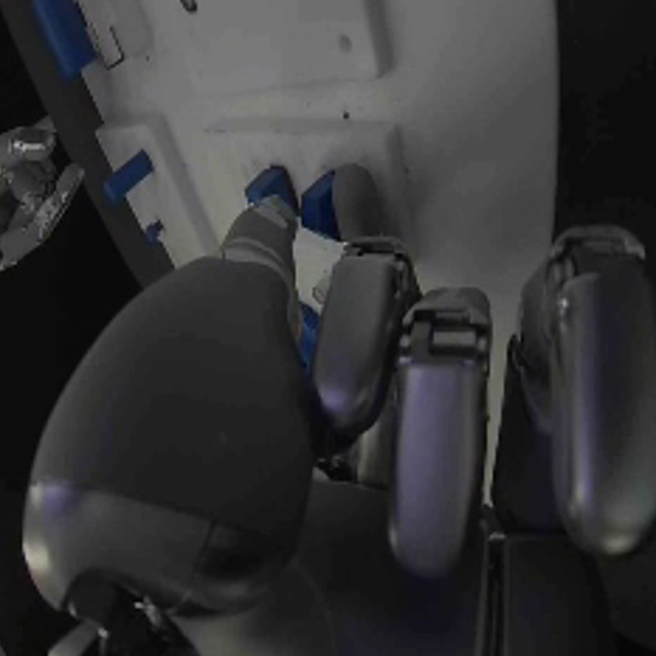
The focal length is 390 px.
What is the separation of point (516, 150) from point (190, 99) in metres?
0.188

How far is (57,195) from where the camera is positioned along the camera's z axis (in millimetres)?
264

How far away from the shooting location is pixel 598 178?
0.323 feet

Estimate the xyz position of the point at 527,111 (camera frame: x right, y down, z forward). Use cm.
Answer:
(6.0, -4.9, 9.8)

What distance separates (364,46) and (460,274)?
8.2cm

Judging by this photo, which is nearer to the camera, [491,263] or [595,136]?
[595,136]

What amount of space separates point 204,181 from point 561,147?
229 mm

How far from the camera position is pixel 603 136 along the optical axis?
9.0 centimetres

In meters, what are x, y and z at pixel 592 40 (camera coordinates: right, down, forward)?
(0.073, -0.057, 0.077)

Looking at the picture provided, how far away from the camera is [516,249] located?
12.9 centimetres

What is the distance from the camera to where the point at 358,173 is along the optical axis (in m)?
0.137

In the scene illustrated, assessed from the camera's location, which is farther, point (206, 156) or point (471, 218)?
point (206, 156)

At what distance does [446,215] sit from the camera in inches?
5.57

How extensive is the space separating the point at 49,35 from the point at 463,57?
0.304 m

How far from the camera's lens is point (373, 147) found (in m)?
0.132

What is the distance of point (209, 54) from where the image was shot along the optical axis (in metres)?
0.156

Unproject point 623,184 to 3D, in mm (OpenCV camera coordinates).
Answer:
(90, -30, 94)

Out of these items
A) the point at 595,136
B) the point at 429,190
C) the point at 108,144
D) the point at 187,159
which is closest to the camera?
the point at 595,136

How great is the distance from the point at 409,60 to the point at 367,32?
17 mm

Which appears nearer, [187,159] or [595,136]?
[595,136]

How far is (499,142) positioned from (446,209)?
0.033 metres

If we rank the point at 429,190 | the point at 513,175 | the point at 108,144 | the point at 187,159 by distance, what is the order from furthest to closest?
the point at 108,144 > the point at 187,159 > the point at 429,190 > the point at 513,175

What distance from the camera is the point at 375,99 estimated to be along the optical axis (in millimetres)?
130
